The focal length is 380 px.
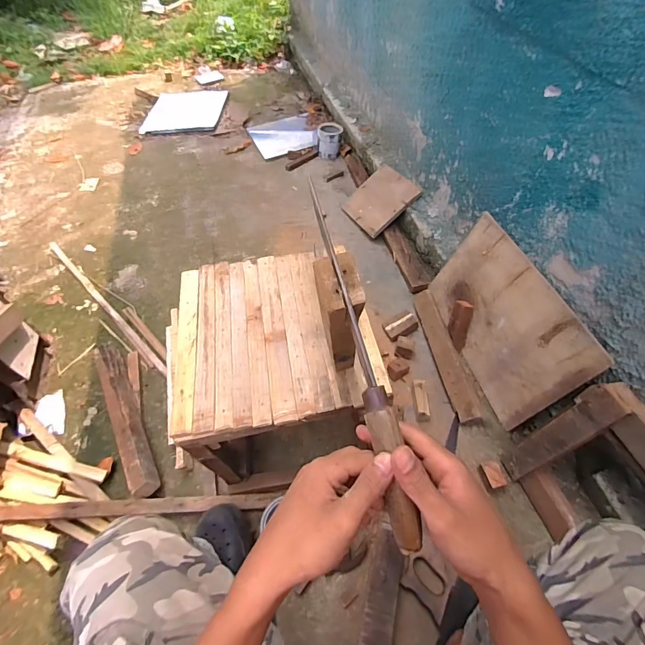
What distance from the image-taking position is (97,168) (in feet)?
6.19

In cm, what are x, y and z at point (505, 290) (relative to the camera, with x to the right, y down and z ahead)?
(50.8, -9.2, 101.8)

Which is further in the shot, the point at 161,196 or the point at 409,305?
the point at 161,196

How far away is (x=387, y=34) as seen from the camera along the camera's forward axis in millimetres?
1296

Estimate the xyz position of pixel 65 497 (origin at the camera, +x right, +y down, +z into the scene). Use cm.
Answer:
(-60.8, 41.0, 95.4)

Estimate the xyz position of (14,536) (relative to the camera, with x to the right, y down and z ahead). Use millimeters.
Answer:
(-686, 472, 909)

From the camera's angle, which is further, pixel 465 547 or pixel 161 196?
pixel 161 196

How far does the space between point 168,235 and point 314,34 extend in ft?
5.08

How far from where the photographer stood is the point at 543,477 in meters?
0.89

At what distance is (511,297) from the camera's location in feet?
3.29

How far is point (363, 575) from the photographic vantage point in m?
0.86

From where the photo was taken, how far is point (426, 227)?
51.88 inches

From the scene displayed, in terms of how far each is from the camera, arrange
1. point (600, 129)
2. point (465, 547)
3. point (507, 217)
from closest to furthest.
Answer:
point (465, 547)
point (600, 129)
point (507, 217)

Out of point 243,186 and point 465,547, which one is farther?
point 243,186

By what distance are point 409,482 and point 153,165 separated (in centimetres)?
203.5

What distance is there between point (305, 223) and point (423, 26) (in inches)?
30.24

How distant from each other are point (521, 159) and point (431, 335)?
53.8cm

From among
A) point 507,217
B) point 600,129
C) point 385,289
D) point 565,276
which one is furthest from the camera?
point 385,289

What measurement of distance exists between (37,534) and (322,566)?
946 millimetres

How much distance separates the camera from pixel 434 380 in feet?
3.65

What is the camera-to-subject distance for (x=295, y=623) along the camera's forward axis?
0.83m

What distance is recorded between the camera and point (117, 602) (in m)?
0.42

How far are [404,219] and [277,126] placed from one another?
1030mm
